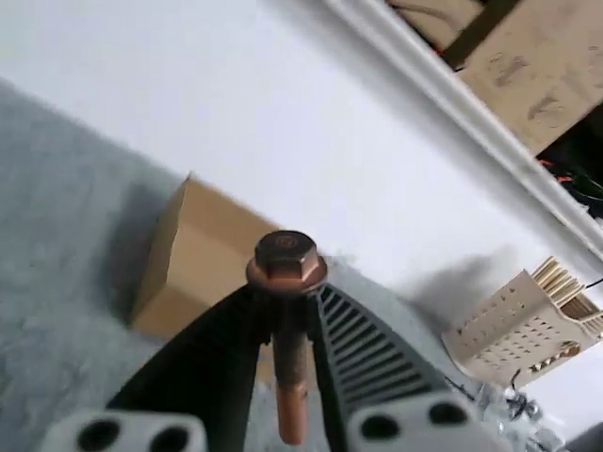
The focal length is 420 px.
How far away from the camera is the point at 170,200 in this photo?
389 mm

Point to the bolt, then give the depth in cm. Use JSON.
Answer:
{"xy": [290, 356], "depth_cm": 11.8}

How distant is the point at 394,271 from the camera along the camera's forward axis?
2.101ft

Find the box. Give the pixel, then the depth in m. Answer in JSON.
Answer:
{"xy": [187, 254], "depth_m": 0.373}

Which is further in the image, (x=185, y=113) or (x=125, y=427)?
(x=185, y=113)

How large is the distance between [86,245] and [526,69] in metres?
0.545

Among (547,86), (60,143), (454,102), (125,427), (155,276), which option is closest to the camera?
(125,427)

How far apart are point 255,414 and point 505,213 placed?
49.1 cm

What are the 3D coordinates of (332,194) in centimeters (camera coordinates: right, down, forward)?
(3.8, -4.1, 53.6)

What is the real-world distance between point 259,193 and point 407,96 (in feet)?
0.671

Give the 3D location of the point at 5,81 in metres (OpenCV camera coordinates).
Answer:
(-0.271, -0.133, 0.387)

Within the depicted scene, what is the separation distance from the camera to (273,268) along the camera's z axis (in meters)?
0.109

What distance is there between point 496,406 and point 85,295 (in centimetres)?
52.7

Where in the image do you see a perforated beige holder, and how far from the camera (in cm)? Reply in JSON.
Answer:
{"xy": [523, 325], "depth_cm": 62.5}

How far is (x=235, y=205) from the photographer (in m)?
0.404

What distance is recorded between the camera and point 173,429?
0.235ft

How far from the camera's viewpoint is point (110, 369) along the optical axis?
249mm

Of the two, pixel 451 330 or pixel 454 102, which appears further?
pixel 451 330

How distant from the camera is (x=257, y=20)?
0.405 meters

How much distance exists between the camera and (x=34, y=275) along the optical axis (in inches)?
10.24
